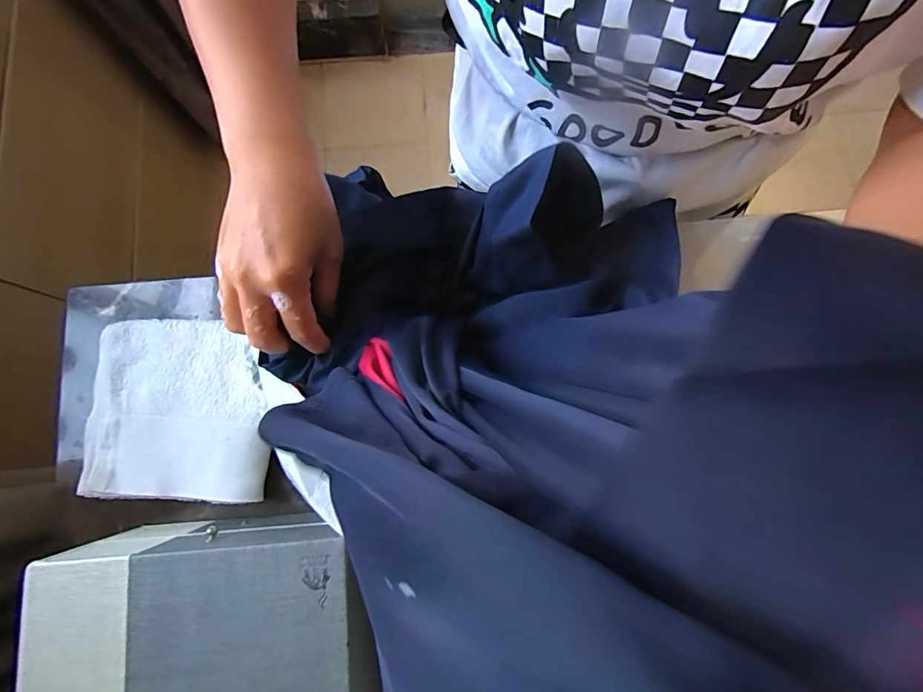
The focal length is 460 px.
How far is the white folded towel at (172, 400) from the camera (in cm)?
48.4
